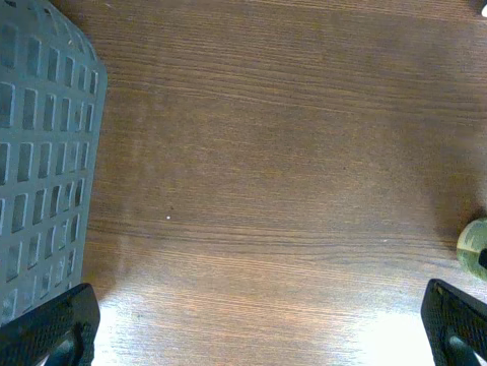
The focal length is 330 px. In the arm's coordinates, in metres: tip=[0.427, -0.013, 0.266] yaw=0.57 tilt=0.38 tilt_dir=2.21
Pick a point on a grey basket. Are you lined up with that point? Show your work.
Grey basket: pixel (21, 71)
Going straight down, the gripper lands at: (268, 195)
Offset right in the picture ≈ -0.162 m
Offset up in the picture ≈ 0.096 m
Picture right, in the arm's axes = (cos(yaw), sin(yaw)) = (cos(0.57), sin(0.57)) = (0.842, 0.540)
Picture up, in the arm's axes = (-sin(yaw), cos(yaw)) = (-0.540, 0.842)
Move = offset right × picture right + offset up × picture up = -0.162 × (0.842, 0.540) + 0.096 × (-0.540, 0.842) = (-0.188, -0.007) m
Target = tip + move = (0.427, -0.013) + (-0.188, -0.007) = (0.239, -0.020) m
Length of the move = √((-0.188)² + (-0.007)²) = 0.188 m
Lined up (within 0.02 m)? 0.188 ≥ 0.02, so no
